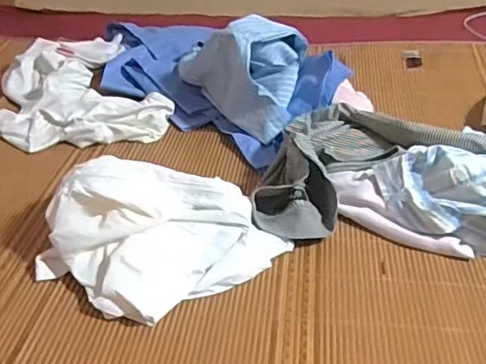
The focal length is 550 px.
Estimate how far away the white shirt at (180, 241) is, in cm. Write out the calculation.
Edge pixels: (52, 197), (292, 249)
Actual span ≈ 29.4 cm
Span in pixels = √((292 - 52)² + (249 - 197)²) = 246 px
Distance = focal length · actual span / span in pixels = 550 · 29.4 / 246 = 65.7 cm
